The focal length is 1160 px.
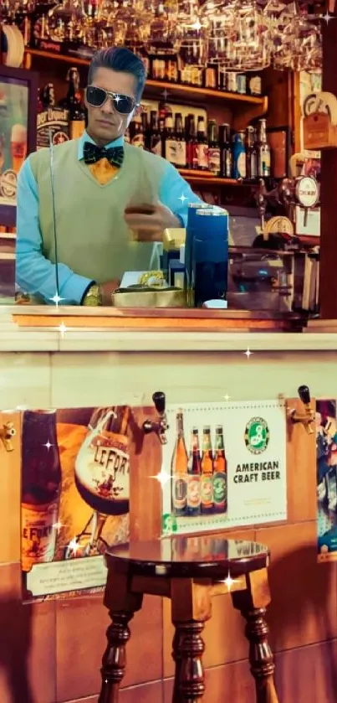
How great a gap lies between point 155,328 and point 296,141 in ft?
11.7

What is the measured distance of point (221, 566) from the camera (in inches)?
80.5

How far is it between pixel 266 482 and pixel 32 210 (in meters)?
1.21

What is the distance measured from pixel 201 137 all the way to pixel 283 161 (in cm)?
58

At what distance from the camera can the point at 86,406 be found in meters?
2.51

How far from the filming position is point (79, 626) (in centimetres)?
247

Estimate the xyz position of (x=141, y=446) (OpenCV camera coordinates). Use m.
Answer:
(-0.06, 0.21, 2.60)

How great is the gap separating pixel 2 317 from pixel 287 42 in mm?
2600

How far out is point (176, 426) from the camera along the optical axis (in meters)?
2.67

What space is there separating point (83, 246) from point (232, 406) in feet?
3.54

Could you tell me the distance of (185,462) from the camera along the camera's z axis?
8.80 feet

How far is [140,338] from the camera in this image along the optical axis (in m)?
2.61

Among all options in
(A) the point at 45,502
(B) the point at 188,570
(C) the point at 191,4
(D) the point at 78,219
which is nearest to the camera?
(B) the point at 188,570

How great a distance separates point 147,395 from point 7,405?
0.38 meters

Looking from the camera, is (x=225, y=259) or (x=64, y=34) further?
(x=64, y=34)

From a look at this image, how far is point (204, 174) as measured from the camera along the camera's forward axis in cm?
575

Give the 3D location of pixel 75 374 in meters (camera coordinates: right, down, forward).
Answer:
(-0.20, 0.05, 2.50)

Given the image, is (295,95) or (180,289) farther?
(295,95)

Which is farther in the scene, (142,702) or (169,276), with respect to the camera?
(169,276)

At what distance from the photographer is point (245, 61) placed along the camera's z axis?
191 inches

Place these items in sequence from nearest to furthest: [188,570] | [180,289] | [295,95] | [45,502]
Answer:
1. [188,570]
2. [45,502]
3. [180,289]
4. [295,95]

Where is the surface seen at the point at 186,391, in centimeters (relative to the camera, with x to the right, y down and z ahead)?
(4, 9, 270)

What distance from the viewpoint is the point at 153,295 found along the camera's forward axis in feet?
9.73
